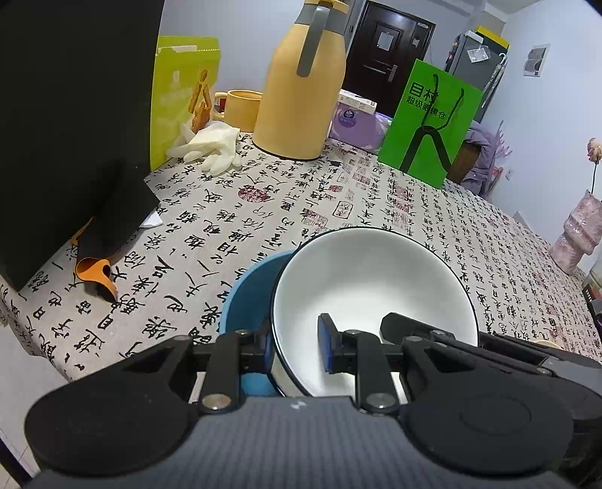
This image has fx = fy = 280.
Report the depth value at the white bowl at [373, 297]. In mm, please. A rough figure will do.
177 mm
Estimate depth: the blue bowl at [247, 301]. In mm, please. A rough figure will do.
183 mm
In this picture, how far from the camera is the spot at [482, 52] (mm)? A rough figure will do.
1953 mm
